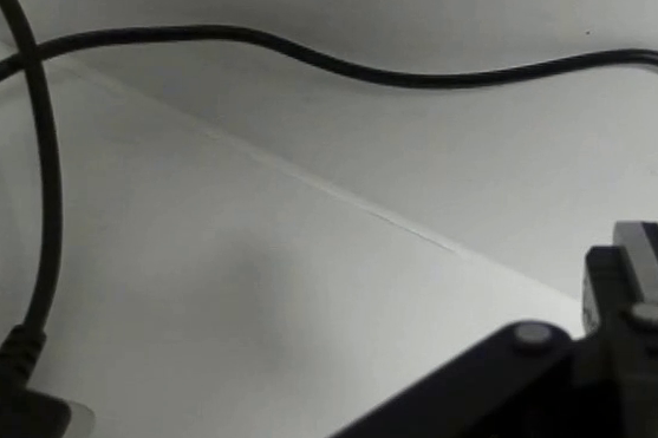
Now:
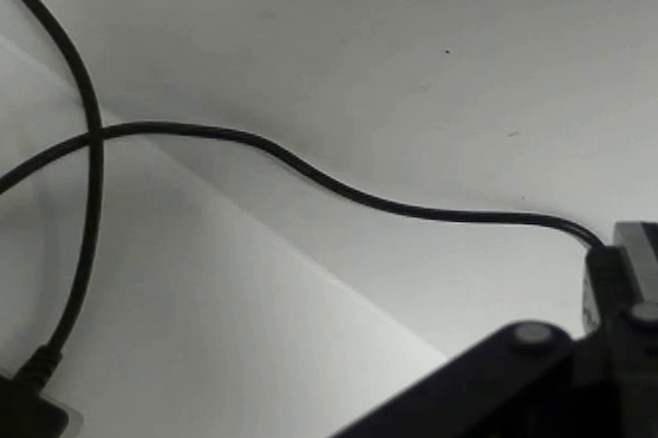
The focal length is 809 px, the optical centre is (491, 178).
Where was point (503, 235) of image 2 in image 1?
[569, 92]
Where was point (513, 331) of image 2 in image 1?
on the gripper
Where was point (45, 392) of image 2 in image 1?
[33, 383]
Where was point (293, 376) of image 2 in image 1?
[349, 320]
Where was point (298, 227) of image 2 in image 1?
[313, 145]
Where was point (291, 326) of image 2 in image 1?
[332, 264]
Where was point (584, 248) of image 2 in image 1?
out of view
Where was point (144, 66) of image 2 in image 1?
out of view
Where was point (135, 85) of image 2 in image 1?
out of view
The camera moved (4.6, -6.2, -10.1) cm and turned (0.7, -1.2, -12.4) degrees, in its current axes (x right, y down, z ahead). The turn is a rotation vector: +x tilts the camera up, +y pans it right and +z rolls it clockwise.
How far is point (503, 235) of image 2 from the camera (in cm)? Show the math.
Same point in image 1: (569, 92)
Lens distortion: small
Without the rotation = (569, 92) rotated by (-0.7, 1.2, 12.4) degrees = (602, 122)
Shift in y = 122 - 235 = -113 px
Pixels from centre = 122 - 178 = -56 px
Depth = (focal length · move down - pixels from centre · move ahead) / shift = (809 · (-6.2) - (-56) · (-10.1)) / (-113) = (-5015.8 - 565.6) / (-113) = -5581.4 / (-113) = 49.4 cm
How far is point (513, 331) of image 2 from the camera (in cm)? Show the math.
Same point in image 1: it moves with the camera, so can't triangulate
Depth ≈ 12.3 cm
